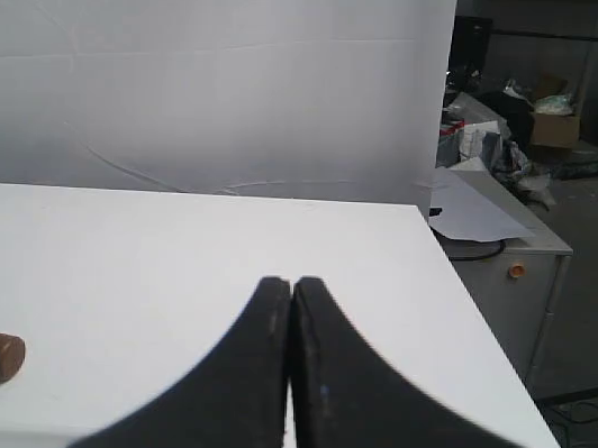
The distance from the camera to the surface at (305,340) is 9.0 centimetres.
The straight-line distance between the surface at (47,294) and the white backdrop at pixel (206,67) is 37.6 centimetres.
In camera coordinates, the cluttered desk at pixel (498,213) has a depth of 107.7 centimetres.
